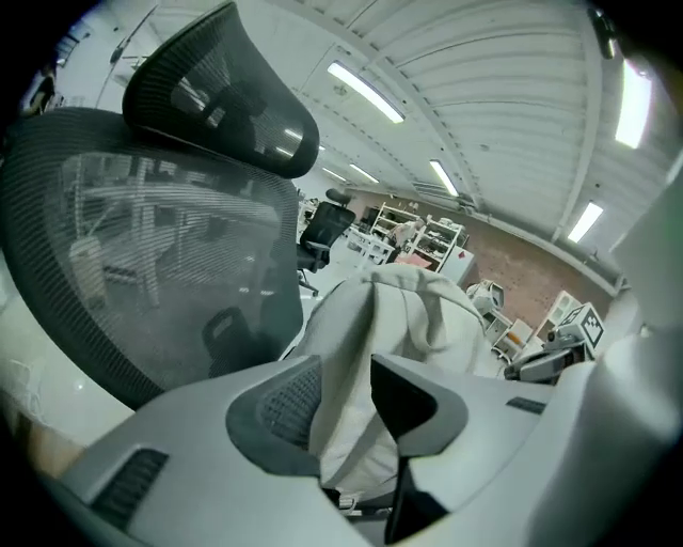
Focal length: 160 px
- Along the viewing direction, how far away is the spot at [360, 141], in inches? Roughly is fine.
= 121
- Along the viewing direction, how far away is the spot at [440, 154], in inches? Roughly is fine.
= 91
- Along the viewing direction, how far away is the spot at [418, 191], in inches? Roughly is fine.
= 157
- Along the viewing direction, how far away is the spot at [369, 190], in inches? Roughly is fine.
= 204
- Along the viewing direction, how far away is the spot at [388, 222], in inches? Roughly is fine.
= 183
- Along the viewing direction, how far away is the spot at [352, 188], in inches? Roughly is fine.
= 214
